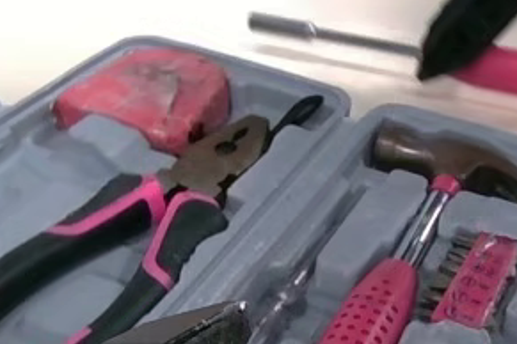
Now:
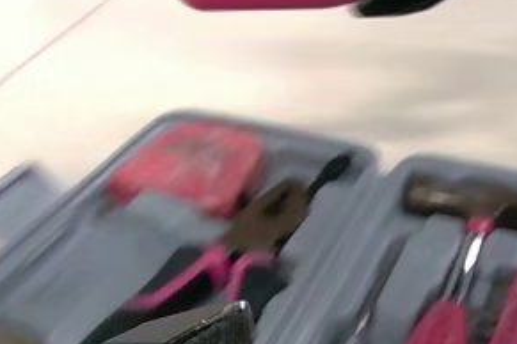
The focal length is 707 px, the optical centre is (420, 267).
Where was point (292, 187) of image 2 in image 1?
[250, 126]
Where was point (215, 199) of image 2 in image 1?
[166, 131]
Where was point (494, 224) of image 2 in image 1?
[461, 185]
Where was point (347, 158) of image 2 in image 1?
[316, 102]
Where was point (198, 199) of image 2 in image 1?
[147, 129]
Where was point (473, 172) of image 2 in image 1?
[450, 128]
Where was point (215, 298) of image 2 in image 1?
[146, 235]
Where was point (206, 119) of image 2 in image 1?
[173, 47]
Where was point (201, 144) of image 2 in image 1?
[161, 71]
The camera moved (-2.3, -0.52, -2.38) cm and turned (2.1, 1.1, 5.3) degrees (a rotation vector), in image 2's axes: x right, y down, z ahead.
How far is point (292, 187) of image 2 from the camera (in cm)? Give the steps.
Same point in image 1: (250, 126)
Lens distortion: small
Corrected for the turn = (250, 126) rotated by (-2.1, -1.1, -5.3) degrees = (226, 169)
Shift in x = 226 - 292 = -66 px
Pixels from centre = 226 - 420 = -194 px
Depth = (focal length * move right - pixels from centre * move ahead) / shift = (707 * (-2.3) - (-194) * (-2.38)) / (-66) = (-1626.1 - 461.72) / (-66) = -2087.82 / (-66) = 31.6 cm
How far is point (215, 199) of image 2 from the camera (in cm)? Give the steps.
Same point in image 1: (166, 131)
Lens distortion: small
Corrected for the turn = (166, 131) rotated by (-2.1, -1.1, -5.3) degrees = (142, 181)
Shift in x = 142 - 215 = -73 px
Pixels from centre = 142 - 420 = -278 px
Depth = (focal length * move right - pixels from centre * move ahead) / shift = (707 * (-2.3) - (-278) * (-2.38)) / (-73) = (-1626.1 - 661.64) / (-73) = -2287.74 / (-73) = 31.3 cm
